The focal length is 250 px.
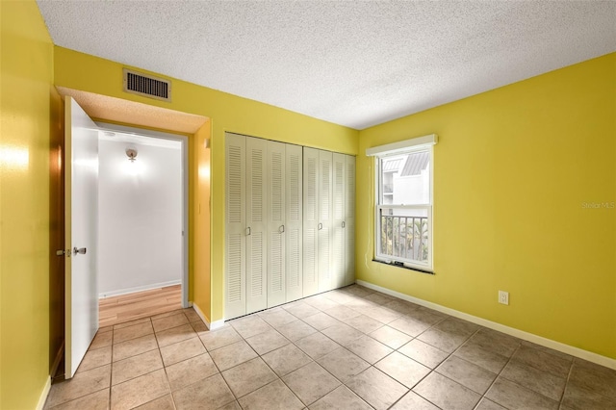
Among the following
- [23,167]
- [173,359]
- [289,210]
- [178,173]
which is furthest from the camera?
[178,173]

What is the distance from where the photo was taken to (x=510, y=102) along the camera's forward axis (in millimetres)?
2521

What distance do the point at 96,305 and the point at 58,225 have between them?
37.4 inches

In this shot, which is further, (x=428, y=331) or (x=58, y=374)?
(x=428, y=331)

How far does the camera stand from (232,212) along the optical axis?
2840mm

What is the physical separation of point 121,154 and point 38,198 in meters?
2.56

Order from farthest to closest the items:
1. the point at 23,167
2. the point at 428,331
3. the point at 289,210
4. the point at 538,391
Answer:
the point at 289,210 > the point at 428,331 > the point at 538,391 > the point at 23,167

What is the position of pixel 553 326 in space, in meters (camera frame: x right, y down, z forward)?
(2.20, 1.09, 2.28)

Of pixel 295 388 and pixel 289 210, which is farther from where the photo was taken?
pixel 289 210

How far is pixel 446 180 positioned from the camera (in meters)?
3.03

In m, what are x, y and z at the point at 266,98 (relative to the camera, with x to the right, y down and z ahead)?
(-0.48, -1.22, 2.92)

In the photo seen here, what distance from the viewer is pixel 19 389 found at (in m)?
1.30

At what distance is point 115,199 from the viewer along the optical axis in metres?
3.79

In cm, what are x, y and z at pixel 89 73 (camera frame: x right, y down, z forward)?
(-178, -108, 208)

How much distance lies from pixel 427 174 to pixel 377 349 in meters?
2.15

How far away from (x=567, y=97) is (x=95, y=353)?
466cm

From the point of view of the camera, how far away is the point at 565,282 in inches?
87.4

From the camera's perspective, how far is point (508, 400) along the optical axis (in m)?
1.68

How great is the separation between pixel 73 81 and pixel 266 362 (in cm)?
275

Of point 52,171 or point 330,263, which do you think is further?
point 330,263

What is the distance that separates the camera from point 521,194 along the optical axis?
8.07 ft

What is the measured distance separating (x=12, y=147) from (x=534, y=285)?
3.89 m

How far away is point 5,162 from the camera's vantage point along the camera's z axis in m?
1.17
